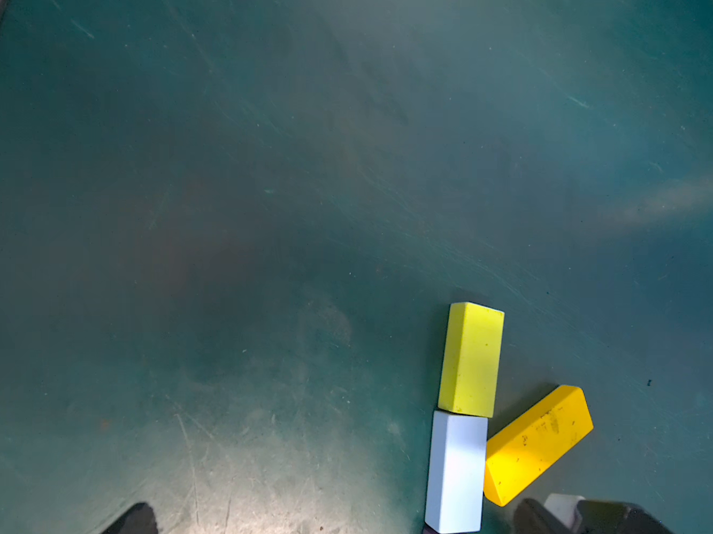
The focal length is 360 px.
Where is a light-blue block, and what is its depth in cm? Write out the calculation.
Location: (459, 431)
Opposite edges: (429, 471), (484, 476)
Size in the image = sqrt((484 - 429)**2 + (476 - 471)**2) = 55 px
Actual size ~ 3.2 cm
Distance from the camera = focal length * actual size / size in the image = 360 * 3.2 / 55 = 20.9 cm
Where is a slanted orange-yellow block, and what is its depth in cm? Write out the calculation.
Location: (541, 435)
Opposite edges: (514, 420), (552, 464)
Size in the image = sqrt((552 - 514)**2 + (464 - 420)**2) = 58 px
Actual size ~ 3.5 cm
Distance from the camera = focal length * actual size / size in the image = 360 * 3.5 / 58 = 21.7 cm
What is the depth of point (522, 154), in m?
0.244
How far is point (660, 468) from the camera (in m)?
0.284
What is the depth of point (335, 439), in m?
0.188
